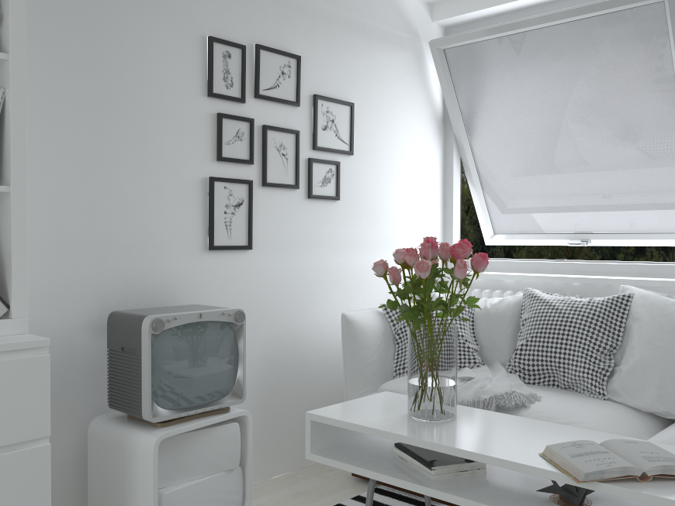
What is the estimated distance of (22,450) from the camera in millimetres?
1844

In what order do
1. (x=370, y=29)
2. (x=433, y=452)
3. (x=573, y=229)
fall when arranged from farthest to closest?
(x=573, y=229) > (x=370, y=29) > (x=433, y=452)

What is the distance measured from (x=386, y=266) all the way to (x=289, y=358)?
1.12 m

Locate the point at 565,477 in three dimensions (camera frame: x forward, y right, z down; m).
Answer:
(1.74, 0.57, 0.56)

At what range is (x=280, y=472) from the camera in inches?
126

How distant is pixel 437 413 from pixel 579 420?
0.67 metres

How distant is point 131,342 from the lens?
226cm

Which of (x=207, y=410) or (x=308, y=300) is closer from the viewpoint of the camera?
(x=207, y=410)

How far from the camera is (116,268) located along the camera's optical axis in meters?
2.54

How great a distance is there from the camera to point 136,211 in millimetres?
2600

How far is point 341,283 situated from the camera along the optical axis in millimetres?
3502

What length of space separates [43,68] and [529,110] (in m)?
2.56

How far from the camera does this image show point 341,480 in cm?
313

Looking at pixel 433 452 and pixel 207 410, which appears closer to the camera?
pixel 433 452

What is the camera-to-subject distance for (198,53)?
9.21 feet

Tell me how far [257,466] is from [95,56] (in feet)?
6.09

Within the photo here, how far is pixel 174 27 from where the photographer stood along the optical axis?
272cm

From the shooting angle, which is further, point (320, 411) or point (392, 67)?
point (392, 67)

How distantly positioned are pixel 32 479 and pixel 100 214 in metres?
0.99

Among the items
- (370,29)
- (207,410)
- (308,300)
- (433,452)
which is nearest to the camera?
(433,452)

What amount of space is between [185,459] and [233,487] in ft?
0.84

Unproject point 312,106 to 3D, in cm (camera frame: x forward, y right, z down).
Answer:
(332, -12, -71)

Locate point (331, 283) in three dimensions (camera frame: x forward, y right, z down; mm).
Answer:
(3444, -30, 152)
